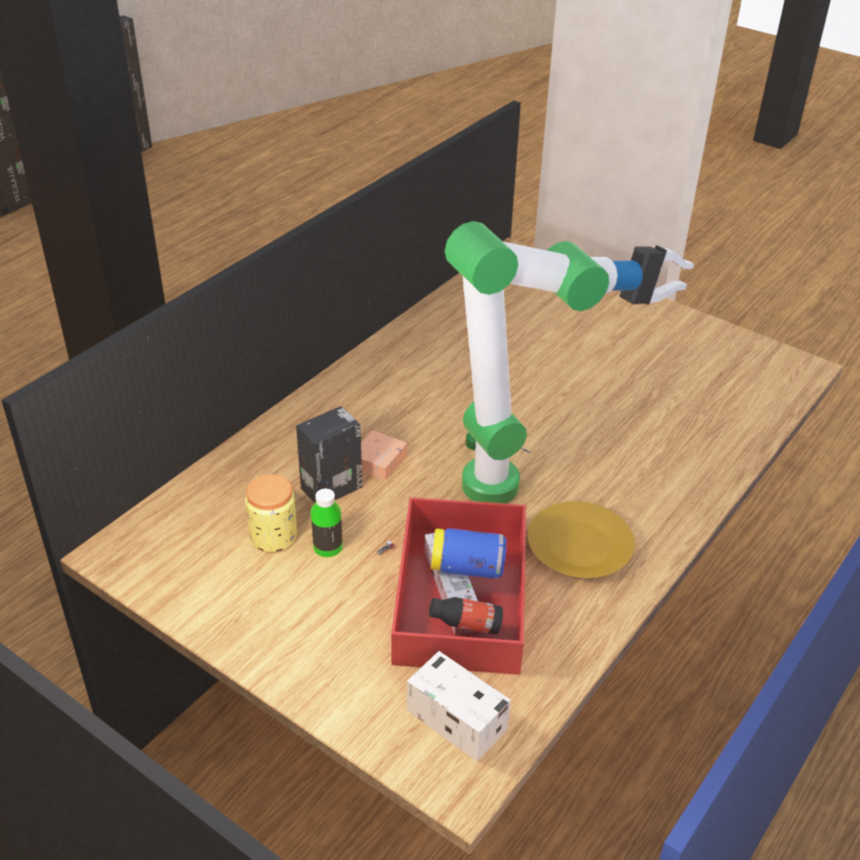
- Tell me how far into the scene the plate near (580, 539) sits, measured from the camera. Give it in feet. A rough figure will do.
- 6 ft.
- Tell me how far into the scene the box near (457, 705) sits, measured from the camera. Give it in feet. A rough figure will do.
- 5 ft.
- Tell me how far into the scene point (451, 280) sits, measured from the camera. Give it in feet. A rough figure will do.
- 8 ft.
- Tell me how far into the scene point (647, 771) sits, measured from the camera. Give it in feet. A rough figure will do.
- 8 ft.
